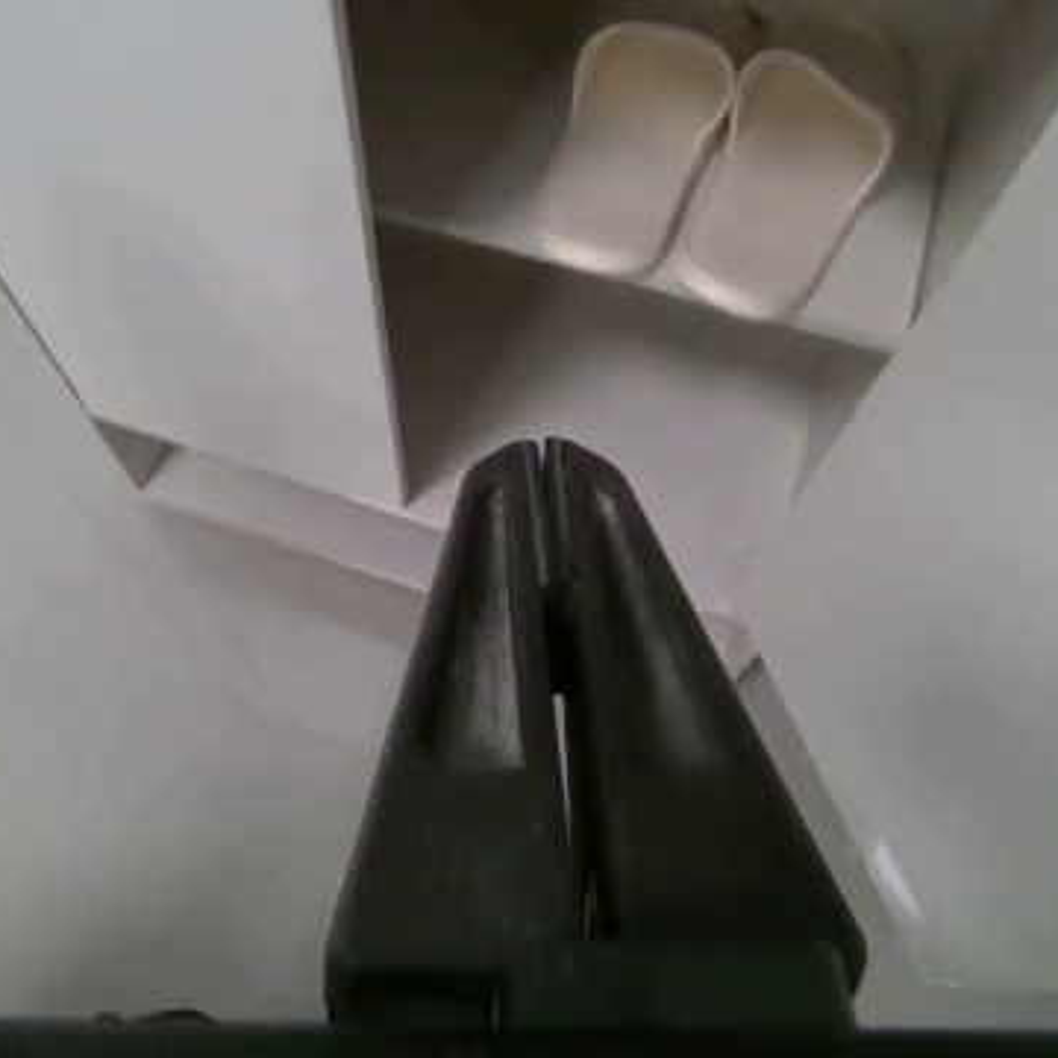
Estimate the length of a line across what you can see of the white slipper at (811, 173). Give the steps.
Physical size ≈ 9.0 cm
Opposite edges: (727, 143), (874, 196)
Size in pixels = √((874 − 727)² + (196 − 143)²) = 156 px
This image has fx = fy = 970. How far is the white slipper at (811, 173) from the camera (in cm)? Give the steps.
Distance from the camera = focal length × physical size ÷ size in pixels = 970 × 9.0 ÷ 156 = 56.0 cm
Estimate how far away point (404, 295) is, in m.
0.837
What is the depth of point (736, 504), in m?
0.750
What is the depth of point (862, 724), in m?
0.577
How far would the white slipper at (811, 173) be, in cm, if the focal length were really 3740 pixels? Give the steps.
Distance from the camera = focal length × physical size ÷ size in pixels = 3740 × 9.0 ÷ 156 = 215.8 cm
